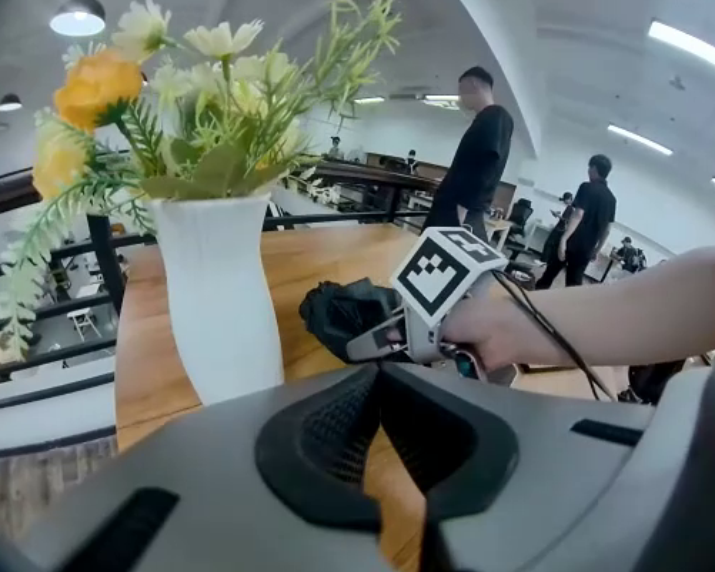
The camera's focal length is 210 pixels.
Question: Let me know the depth of the umbrella seen at 340,315.
Answer: The umbrella seen at 340,315 sits about 29.7 centimeters away.

Question: Tell me the distance from the viewpoint to pixel 378,460.
Answer: 23.2 centimeters, roughly.

Question: How far is pixel 316,314 from the umbrella seen at 340,315?
Answer: I'd say 3.6 centimeters.

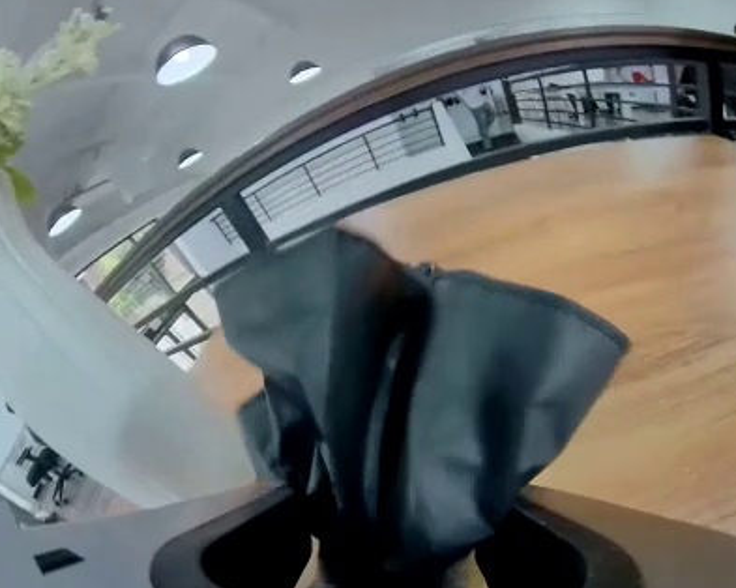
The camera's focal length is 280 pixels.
Question: Let me know the depth of pixel 293,336.
Answer: Pixel 293,336 sits about 7.4 centimeters away.

Question: Tell me the distance from the viewpoint to pixel 287,495.
Answer: 7.4 centimeters, roughly.

Question: How far is pixel 562,206 from pixel 323,470?
Answer: I'd say 34.6 centimeters.

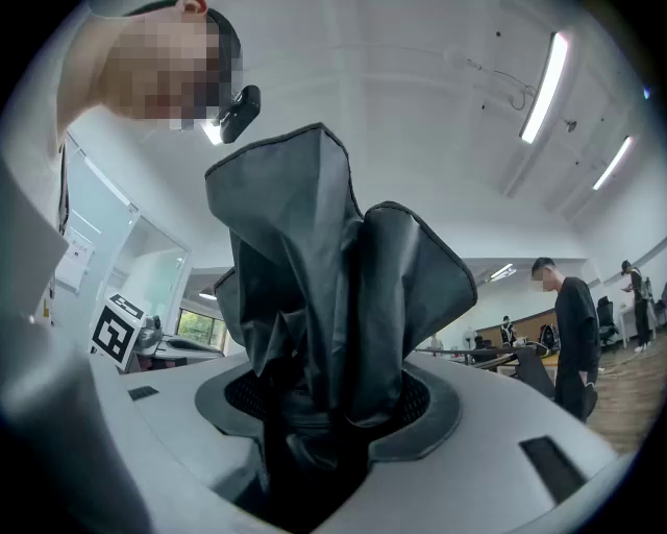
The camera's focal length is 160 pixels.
Question: Let me know the depth of pixel 415,195.
Answer: Pixel 415,195 sits about 198.2 centimeters away.

Question: Tell me the distance from the viewpoint to pixel 395,318.
Answer: 6.5 centimeters, roughly.

Question: How far is pixel 395,318 from pixel 364,348?
Answer: I'd say 2.0 centimeters.

